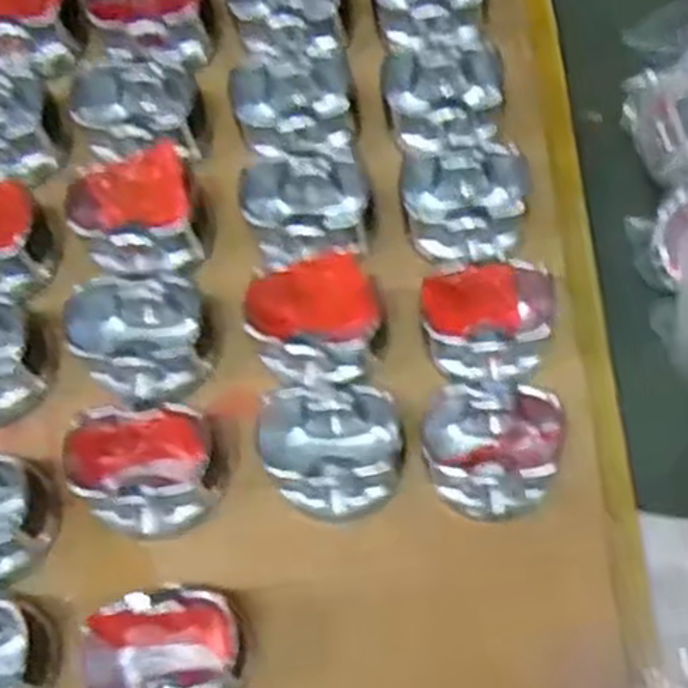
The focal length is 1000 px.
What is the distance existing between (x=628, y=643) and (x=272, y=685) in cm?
17.7

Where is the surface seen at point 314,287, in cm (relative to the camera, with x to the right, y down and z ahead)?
(-1.4, -2.8, 54.1)

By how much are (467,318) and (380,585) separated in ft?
0.485

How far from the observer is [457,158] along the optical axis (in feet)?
1.854

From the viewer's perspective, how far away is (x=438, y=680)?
0.491 metres

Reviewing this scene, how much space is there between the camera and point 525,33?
0.637 meters

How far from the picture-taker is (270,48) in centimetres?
63.3

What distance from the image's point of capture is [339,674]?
0.495 meters

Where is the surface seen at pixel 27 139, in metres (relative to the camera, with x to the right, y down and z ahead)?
(-0.175, -0.113, 0.616)

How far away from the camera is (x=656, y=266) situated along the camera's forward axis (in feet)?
1.798

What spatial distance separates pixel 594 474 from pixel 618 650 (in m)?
0.094

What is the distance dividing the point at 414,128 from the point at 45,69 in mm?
231

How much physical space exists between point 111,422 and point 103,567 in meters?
0.077

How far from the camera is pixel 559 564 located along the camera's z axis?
0.494 m

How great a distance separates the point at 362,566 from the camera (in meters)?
0.514

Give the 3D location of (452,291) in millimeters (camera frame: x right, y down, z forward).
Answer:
(58, -27, 529)

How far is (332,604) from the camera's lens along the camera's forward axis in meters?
0.506

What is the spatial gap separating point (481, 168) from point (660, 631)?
0.270m
